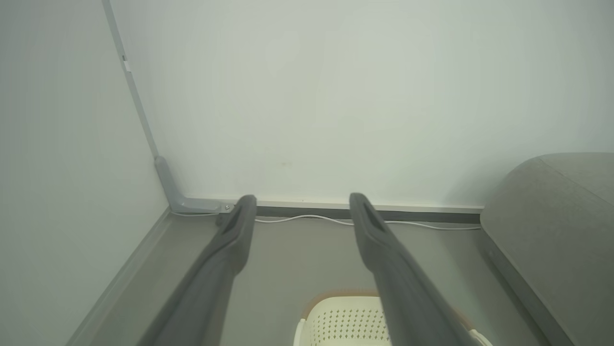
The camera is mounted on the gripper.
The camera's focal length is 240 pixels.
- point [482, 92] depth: 58.4 cm
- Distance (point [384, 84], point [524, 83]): 35.3 cm
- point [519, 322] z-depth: 53.2 cm
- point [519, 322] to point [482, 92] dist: 57.4 cm
